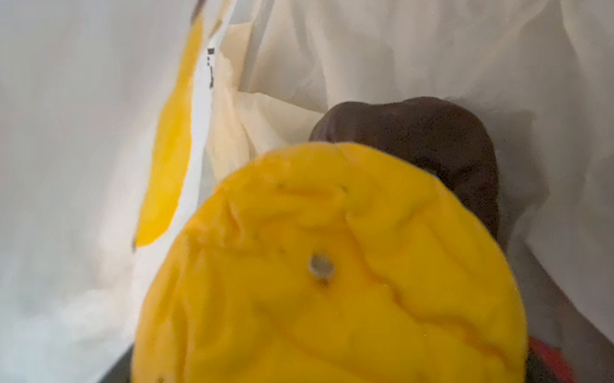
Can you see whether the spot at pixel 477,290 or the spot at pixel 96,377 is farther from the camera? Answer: spot at pixel 96,377
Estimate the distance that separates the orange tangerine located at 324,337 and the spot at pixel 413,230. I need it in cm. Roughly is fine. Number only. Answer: 2
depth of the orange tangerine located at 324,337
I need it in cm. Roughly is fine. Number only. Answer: 8
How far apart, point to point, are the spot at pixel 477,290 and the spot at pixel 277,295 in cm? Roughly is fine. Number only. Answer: 3
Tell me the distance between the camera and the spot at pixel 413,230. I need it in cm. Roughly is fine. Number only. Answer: 8
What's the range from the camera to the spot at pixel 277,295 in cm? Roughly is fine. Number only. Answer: 8
